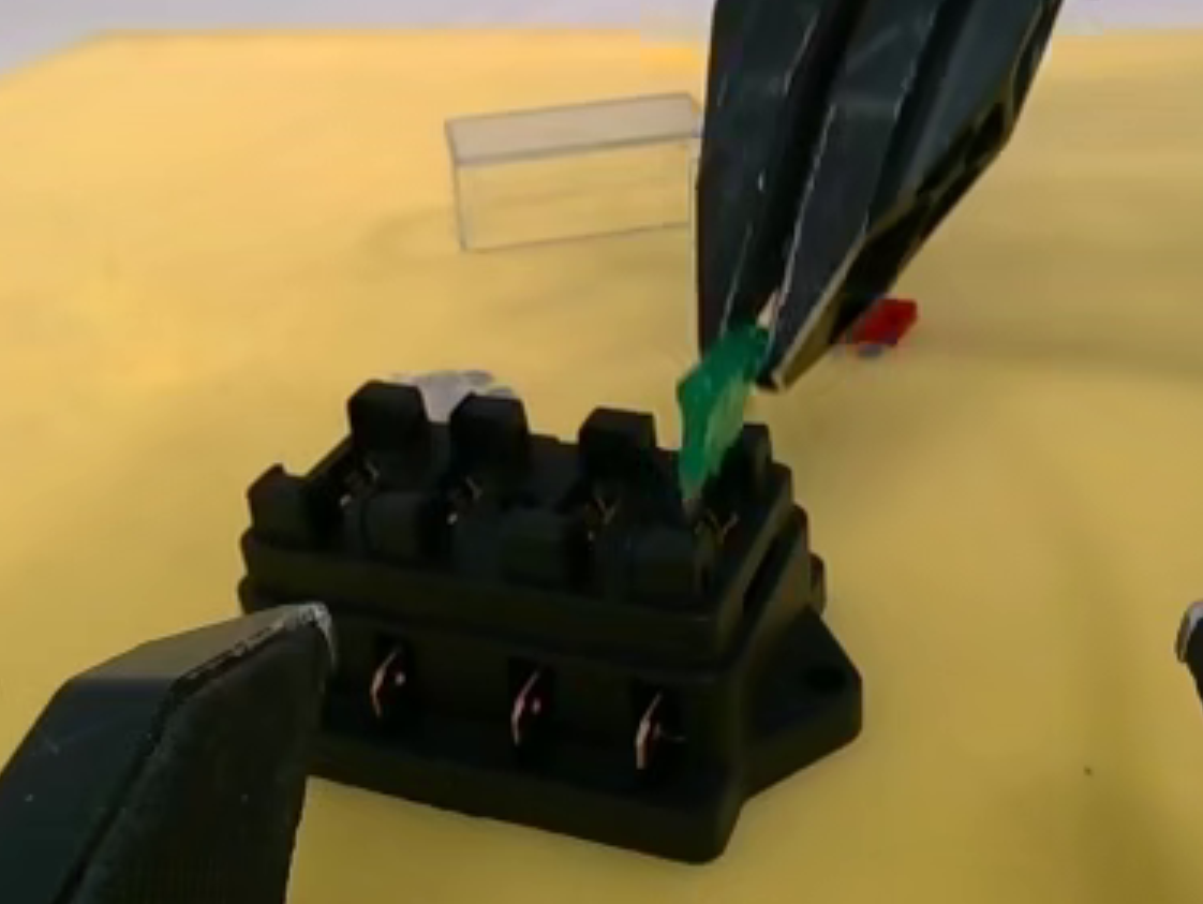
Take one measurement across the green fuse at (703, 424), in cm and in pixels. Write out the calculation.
Actual size ~ 1.8 cm
Endpoints: (682, 492), (734, 329)
Size in pixels = sqrt((734 - 682)**2 + (492 - 329)**2) = 171 px
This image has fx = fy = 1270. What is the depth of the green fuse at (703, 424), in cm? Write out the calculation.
Depth = focal length * actual size / size in pixels = 1270 * 1.8 / 171 = 13.4 cm
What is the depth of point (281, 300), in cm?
28.4
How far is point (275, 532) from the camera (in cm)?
14.9
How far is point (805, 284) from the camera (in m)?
0.129
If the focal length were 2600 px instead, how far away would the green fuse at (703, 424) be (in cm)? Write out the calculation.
Depth = focal length * actual size / size in pixels = 2600 * 1.8 / 171 = 27.4 cm
